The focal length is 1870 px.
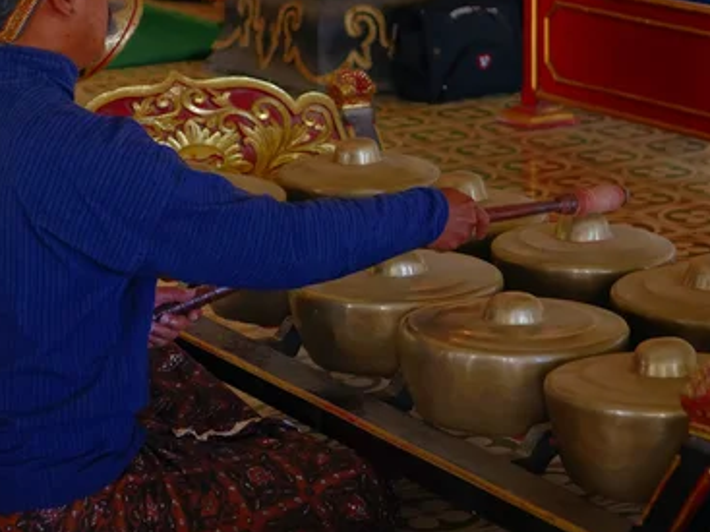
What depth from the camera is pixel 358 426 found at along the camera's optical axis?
2369 mm

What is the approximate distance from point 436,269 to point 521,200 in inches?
12.0

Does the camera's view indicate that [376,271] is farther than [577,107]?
No

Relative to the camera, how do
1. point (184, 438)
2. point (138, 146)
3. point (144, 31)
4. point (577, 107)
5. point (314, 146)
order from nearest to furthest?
point (138, 146), point (184, 438), point (314, 146), point (577, 107), point (144, 31)

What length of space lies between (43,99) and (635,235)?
0.95 m

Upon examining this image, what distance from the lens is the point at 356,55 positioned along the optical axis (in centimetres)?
565

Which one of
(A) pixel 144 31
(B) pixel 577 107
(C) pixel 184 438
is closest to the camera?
(C) pixel 184 438

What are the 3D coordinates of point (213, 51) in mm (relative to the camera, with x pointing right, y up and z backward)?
(-465, 707, -6165)

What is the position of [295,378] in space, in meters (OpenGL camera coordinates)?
(-0.08, -0.15, -2.52)

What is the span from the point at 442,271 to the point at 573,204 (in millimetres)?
202

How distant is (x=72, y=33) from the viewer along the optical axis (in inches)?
83.4

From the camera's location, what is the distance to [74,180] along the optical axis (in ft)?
6.66

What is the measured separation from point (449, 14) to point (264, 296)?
2.89 metres

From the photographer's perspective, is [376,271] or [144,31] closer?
[376,271]

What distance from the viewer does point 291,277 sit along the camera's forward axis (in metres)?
2.08

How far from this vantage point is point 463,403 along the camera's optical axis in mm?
2221

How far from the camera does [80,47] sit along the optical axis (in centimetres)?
213

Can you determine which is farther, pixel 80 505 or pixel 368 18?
pixel 368 18

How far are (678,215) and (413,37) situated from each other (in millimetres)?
1585

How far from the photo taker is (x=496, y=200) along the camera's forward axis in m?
2.82

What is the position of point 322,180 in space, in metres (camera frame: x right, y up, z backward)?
(-0.05, 0.13, -2.87)

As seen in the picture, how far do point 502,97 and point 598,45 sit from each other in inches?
23.9

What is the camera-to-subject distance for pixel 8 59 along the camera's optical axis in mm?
2093
